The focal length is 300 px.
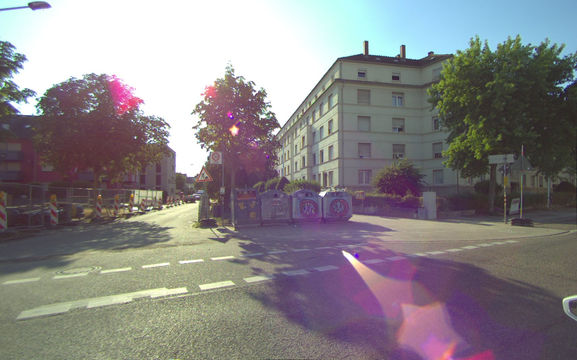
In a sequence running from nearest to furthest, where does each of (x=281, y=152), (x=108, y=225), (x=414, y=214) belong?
(x=108, y=225) → (x=414, y=214) → (x=281, y=152)

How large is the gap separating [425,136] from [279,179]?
1936cm

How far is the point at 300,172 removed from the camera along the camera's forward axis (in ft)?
154

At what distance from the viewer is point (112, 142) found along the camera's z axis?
19640 millimetres

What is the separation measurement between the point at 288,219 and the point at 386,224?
475cm

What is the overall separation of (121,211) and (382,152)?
27.1 metres

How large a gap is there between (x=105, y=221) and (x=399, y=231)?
610 inches

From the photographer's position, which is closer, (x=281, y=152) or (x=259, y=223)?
(x=259, y=223)

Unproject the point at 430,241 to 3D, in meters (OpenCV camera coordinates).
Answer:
(4.05, 1.66, 8.59)

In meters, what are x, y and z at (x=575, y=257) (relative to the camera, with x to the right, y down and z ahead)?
(6.26, 1.60, 6.51)

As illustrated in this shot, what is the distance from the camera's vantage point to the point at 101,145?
757 inches

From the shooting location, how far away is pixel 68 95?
19.7 metres

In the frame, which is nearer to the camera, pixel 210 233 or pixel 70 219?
pixel 210 233

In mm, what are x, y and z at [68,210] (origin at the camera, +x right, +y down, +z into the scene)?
(-12227, 1475, 16262)

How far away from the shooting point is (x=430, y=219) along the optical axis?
14721 mm

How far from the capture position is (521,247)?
7545 millimetres

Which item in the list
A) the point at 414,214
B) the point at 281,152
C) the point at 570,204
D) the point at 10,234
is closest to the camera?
the point at 10,234

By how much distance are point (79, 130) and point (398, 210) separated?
2174 centimetres

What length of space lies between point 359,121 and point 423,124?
800cm

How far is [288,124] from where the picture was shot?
6207cm

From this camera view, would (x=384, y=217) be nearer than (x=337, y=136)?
Yes

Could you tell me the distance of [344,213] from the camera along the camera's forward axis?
576 inches

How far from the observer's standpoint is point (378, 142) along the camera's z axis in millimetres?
34478
